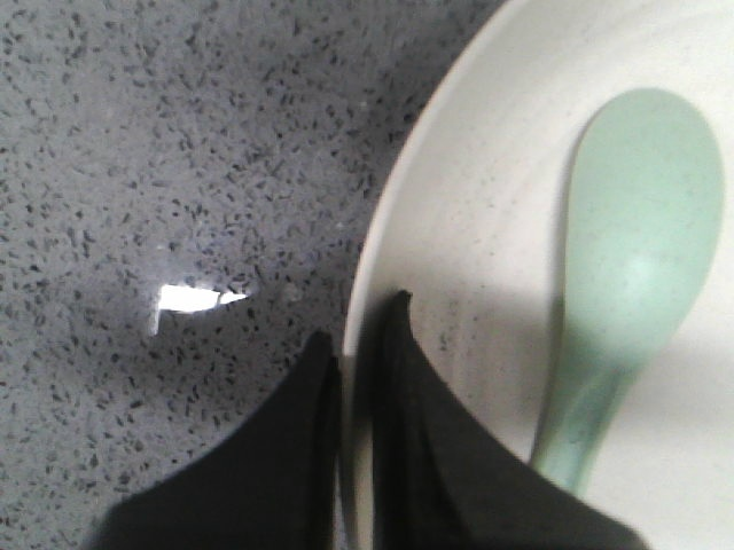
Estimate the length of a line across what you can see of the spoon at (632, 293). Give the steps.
Physical size ≈ 3.4 cm
Opposite edges: (564, 284), (693, 302)
Size in the image = √((693 - 564)² + (302 - 284)²) = 130 px
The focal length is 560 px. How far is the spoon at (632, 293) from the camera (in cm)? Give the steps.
Depth = focal length · physical size / size in the image = 560 · 3.4 / 130 = 14.6 cm
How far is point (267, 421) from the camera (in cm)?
8.4
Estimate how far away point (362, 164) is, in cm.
14.4
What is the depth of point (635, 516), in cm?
15.2
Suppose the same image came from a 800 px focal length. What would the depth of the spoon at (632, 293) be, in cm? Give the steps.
Depth = focal length · physical size / size in the image = 800 · 3.4 / 130 = 20.9 cm
